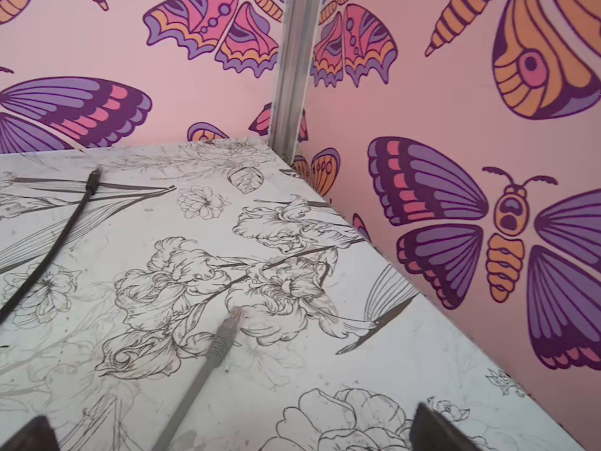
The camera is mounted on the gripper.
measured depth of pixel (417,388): 25.8cm.
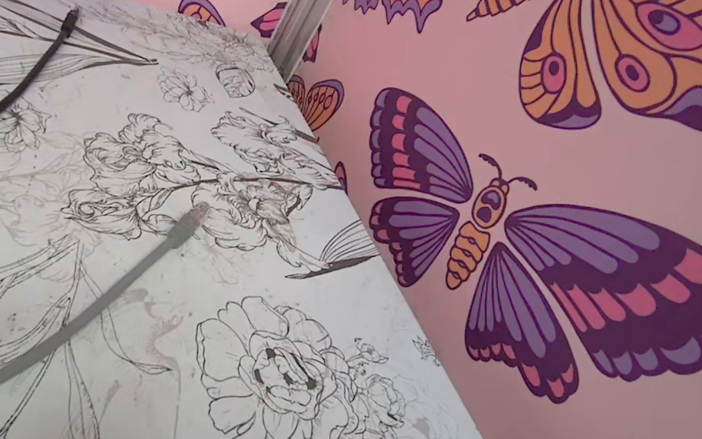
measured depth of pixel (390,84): 54.4cm.
